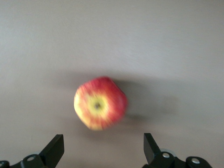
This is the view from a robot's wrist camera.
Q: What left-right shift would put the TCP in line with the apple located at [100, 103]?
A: left 0.5 cm
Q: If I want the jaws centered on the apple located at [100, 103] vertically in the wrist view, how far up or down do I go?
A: up 3.9 cm
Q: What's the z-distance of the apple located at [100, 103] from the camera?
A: 16.5 cm
